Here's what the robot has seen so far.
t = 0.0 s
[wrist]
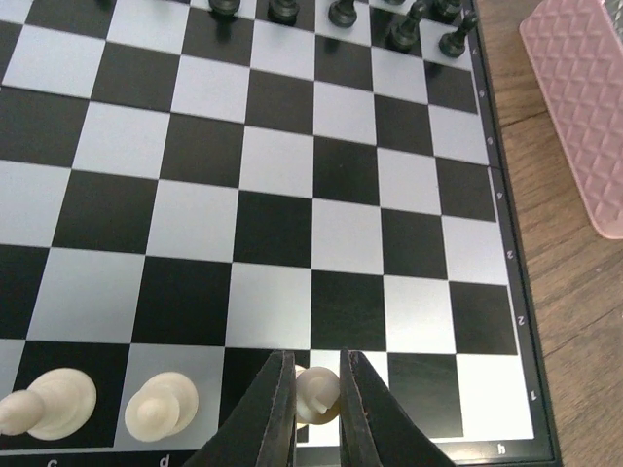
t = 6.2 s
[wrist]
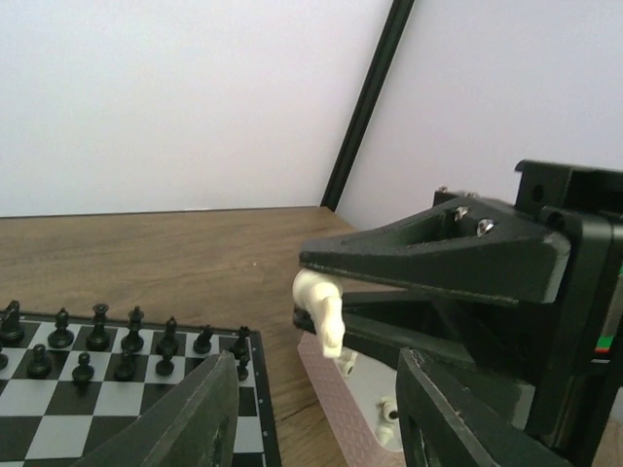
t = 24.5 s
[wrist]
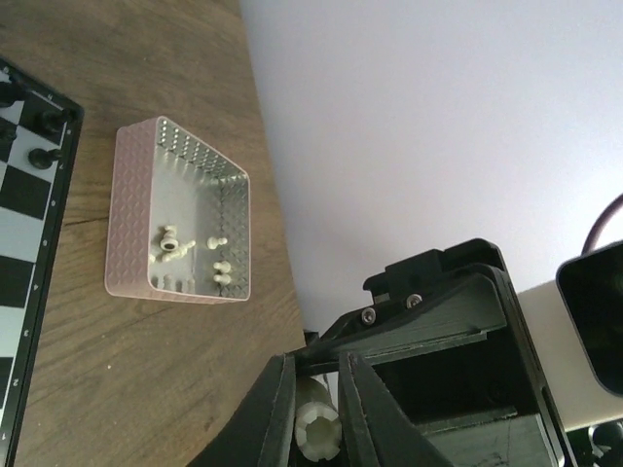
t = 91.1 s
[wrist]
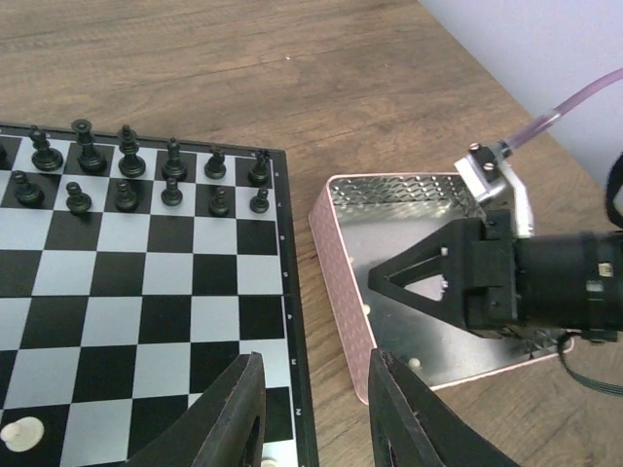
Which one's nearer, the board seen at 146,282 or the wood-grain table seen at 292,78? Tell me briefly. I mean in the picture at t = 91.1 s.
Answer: Looks like the board.
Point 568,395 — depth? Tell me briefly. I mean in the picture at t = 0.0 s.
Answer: The depth is 0.185 meters.
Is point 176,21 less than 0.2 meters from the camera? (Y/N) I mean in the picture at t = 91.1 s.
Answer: N
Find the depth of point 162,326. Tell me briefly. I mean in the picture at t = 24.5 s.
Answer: Roughly 0.396 meters.
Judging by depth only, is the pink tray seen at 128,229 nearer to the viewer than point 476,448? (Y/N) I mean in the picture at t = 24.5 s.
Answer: N
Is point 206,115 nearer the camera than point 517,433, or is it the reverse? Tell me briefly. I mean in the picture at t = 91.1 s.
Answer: Looks like point 517,433.
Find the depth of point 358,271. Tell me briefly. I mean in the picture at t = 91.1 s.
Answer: Somewhere near 0.325 meters.
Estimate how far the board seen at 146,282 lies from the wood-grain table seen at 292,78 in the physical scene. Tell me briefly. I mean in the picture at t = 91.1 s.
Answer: About 0.287 meters apart.
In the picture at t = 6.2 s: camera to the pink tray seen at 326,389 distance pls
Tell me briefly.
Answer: Approximately 0.371 meters.
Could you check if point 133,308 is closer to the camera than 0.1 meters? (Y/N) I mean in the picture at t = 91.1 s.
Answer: N
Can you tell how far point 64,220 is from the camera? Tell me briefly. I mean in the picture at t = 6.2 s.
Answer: That's 0.517 meters.
